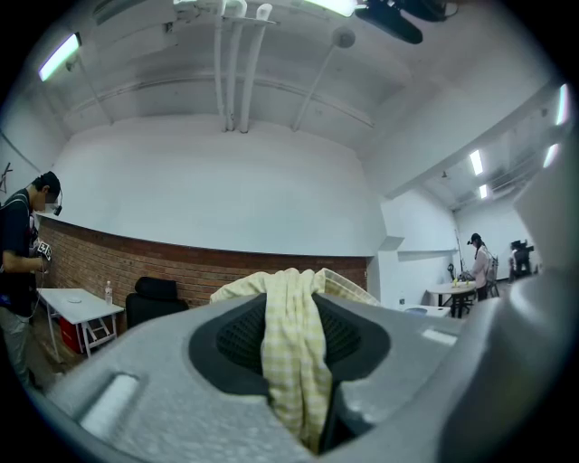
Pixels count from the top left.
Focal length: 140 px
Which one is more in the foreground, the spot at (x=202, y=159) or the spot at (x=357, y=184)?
The spot at (x=202, y=159).
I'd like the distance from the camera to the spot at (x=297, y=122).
1.50 metres.
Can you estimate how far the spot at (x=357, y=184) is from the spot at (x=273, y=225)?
1.34 metres.
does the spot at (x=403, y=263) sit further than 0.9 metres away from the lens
Yes.
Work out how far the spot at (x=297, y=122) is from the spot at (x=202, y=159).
1.24 metres.
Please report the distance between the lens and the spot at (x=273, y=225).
1.21 metres.
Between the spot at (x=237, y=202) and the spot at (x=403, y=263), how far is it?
2.46 metres.
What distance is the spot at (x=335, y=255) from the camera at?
1.32 metres.
